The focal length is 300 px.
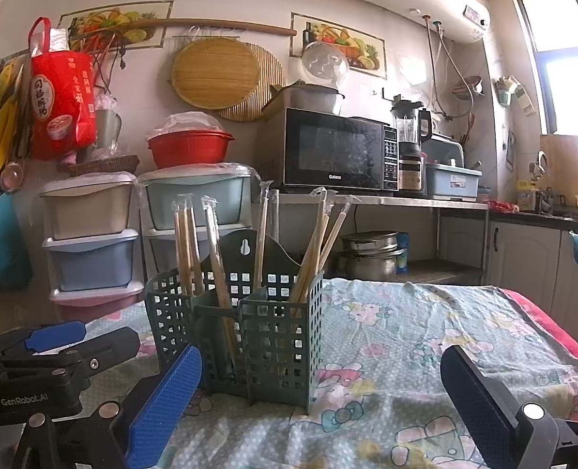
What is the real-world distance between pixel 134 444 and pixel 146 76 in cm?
133.1

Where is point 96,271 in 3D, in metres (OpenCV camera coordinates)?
(-0.590, 0.095, 0.762)

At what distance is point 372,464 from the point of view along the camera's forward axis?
16.3 centimetres

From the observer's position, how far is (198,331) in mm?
264

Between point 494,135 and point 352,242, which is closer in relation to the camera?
point 352,242

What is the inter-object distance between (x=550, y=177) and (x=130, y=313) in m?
2.088

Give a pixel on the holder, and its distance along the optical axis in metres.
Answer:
[246, 330], 0.248 metres

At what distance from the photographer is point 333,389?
0.871ft

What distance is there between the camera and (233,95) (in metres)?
1.129

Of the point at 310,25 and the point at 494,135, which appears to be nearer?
the point at 310,25

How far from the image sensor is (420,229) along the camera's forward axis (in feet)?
5.305

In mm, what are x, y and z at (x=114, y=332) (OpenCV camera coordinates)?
(-102, 53, 143)

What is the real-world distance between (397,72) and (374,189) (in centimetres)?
95.8

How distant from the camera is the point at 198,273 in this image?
13.13 inches

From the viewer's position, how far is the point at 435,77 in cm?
151.6

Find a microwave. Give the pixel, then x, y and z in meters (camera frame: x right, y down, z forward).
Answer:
(333, 152), at (0.146, -0.280, 0.971)

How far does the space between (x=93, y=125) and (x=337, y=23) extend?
128.8 centimetres

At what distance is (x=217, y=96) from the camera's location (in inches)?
43.60
